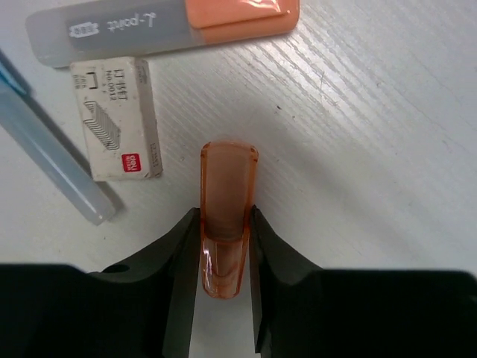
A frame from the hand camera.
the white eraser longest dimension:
5.3 cm
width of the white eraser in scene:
3.2 cm
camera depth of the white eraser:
12.6 cm
